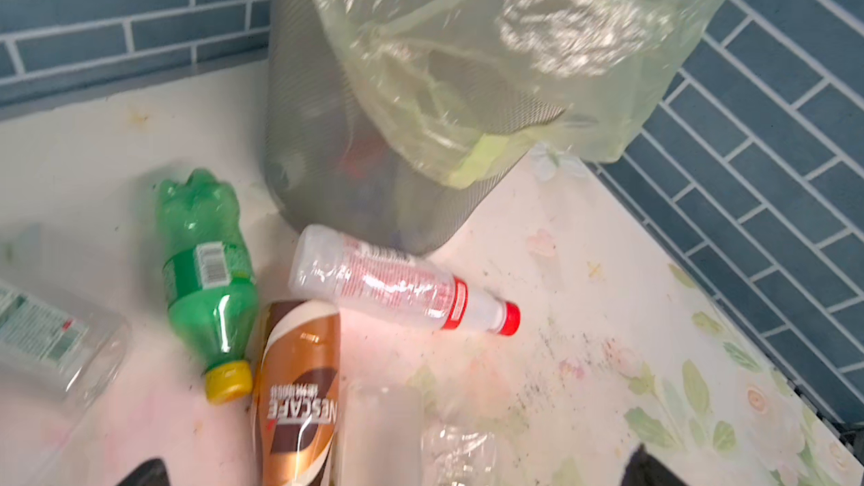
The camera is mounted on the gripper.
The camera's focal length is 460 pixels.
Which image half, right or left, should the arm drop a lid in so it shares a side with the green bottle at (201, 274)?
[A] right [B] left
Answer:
[B]
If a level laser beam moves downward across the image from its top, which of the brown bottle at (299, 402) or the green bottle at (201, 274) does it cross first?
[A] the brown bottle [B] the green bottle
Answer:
[B]
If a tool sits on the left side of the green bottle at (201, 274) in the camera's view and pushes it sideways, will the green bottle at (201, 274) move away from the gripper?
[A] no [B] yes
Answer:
[A]
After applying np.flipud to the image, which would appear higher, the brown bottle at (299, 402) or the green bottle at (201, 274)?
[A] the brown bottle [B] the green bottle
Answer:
[A]
